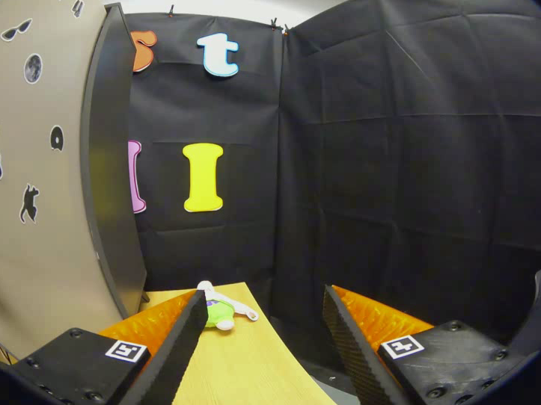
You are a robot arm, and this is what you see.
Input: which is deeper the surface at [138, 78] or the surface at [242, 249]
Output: the surface at [242, 249]
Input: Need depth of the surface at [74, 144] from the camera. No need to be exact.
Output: 292 mm
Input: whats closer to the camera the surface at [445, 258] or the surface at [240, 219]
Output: the surface at [445, 258]
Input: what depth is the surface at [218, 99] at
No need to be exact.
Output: 911 mm
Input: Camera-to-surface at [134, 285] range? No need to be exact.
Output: 534 mm
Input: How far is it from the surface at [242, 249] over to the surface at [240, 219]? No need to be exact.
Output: 171 mm
